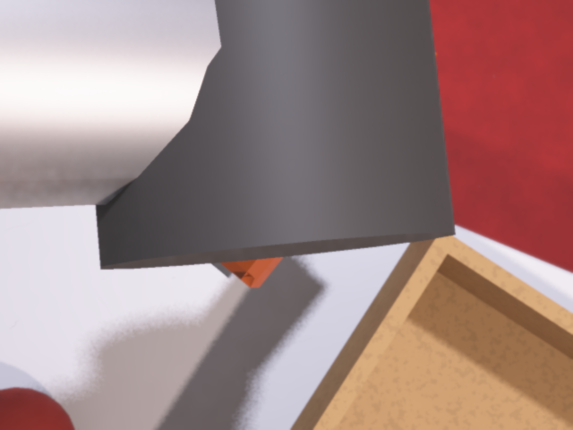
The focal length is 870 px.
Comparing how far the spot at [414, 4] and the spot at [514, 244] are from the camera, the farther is the spot at [514, 244].
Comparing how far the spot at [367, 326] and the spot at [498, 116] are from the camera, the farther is the spot at [498, 116].
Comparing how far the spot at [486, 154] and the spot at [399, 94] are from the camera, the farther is the spot at [486, 154].
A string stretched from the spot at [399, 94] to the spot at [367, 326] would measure 38.5 centimetres.
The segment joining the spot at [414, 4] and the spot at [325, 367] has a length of 45.2 centimetres.
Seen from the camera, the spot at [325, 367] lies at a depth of 61.9 centimetres.
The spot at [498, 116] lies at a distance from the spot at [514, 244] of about 21.4 centimetres.
